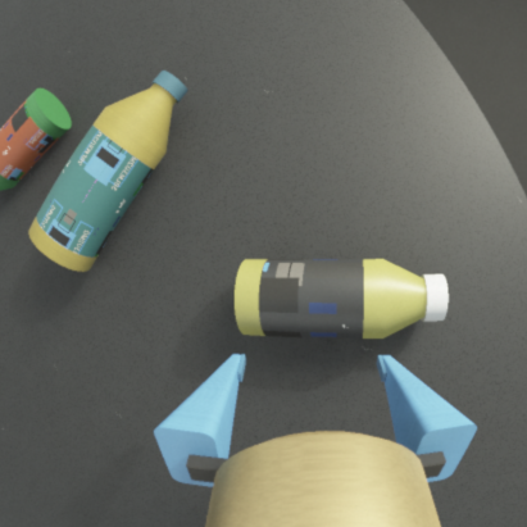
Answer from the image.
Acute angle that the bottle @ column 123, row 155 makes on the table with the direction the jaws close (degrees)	55
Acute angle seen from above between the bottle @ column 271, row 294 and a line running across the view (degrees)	2
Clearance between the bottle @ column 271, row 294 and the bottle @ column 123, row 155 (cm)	11
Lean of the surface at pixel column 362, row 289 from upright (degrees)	77
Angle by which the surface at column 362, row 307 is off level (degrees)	11
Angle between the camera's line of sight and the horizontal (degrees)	74
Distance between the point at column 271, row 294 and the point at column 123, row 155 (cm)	15
